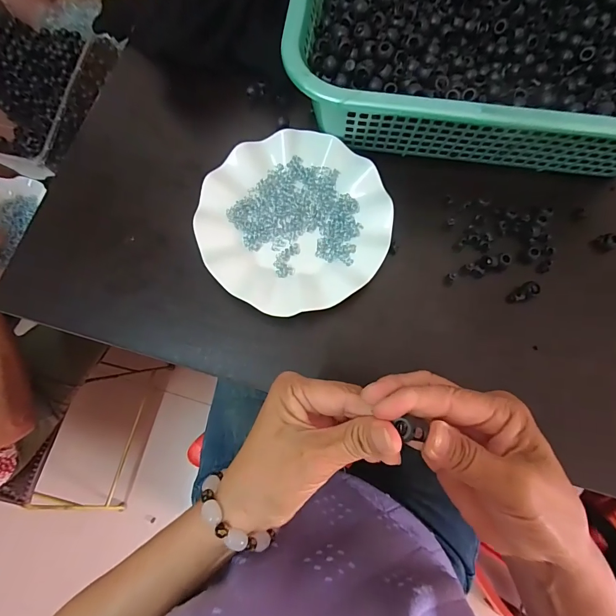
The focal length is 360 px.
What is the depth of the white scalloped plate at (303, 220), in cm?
36.0
